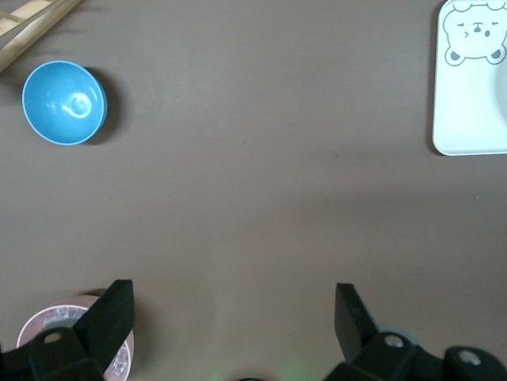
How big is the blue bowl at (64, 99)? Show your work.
Actual size ≈ 13.4 cm
Edge pixels: (35, 131), (91, 74)
Size in the image = √((91 - 35)² + (131 - 74)²) = 80 px
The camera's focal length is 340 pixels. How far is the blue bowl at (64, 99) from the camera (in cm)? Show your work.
Distance from the camera = focal length · actual size / size in the image = 340 · 13.4 / 80 = 57.0 cm
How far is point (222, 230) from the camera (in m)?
0.641
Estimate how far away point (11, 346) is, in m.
0.684
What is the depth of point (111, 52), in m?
0.588
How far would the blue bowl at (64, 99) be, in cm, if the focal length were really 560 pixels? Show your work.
Distance from the camera = focal length · actual size / size in the image = 560 · 13.4 / 80 = 93.8 cm
